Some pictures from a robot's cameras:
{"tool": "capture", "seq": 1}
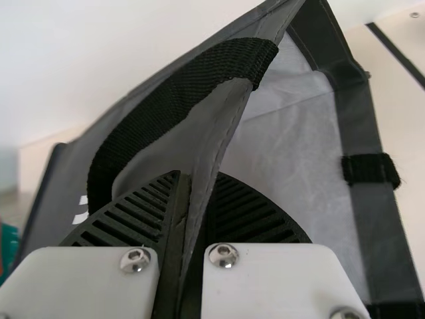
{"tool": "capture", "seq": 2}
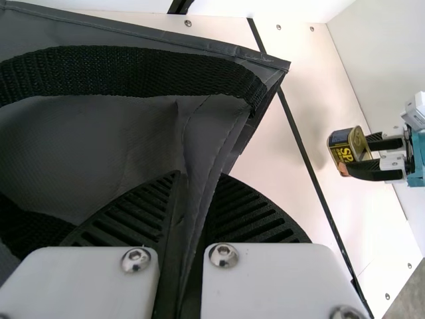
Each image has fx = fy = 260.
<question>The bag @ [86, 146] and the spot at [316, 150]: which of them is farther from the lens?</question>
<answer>I'd go with the spot at [316, 150].</answer>
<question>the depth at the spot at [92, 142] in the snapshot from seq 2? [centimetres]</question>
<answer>27.7 centimeters.</answer>
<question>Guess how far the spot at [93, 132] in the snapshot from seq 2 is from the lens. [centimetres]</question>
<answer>Estimated at 28.1 centimeters.</answer>
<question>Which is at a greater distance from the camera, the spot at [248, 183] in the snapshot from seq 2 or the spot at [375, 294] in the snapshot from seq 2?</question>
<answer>The spot at [375, 294] in the snapshot from seq 2 is deeper.</answer>
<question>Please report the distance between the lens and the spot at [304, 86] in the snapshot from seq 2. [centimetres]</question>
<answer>Maybe 61.5 centimeters.</answer>
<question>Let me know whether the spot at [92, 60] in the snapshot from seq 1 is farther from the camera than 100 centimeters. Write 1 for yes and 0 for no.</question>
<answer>0</answer>
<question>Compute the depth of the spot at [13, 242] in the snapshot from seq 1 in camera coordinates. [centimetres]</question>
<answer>Roughly 44.1 centimeters.</answer>
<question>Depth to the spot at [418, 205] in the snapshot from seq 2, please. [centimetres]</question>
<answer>Estimated at 68.6 centimeters.</answer>
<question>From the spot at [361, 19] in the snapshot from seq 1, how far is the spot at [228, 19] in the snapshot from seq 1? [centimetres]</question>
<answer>The distance is about 30.0 centimeters.</answer>
